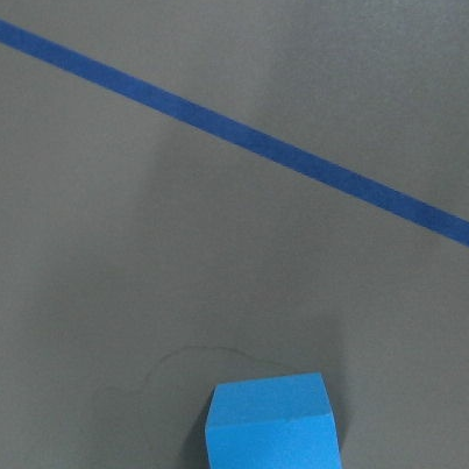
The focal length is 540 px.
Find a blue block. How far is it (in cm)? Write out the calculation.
Position in the image: (270, 433)
Edges: (209, 454), (336, 438)
Apparent span = √((336 − 209)² + (454 − 438)²) = 128 px
Physical span ≈ 4.8 cm
Distance from the camera = focal length × physical span ÷ apparent span = 540 × 4.8 ÷ 128 = 20.2 cm
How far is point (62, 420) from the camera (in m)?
0.259
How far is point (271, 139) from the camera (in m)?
0.245
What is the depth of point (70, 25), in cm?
25.2
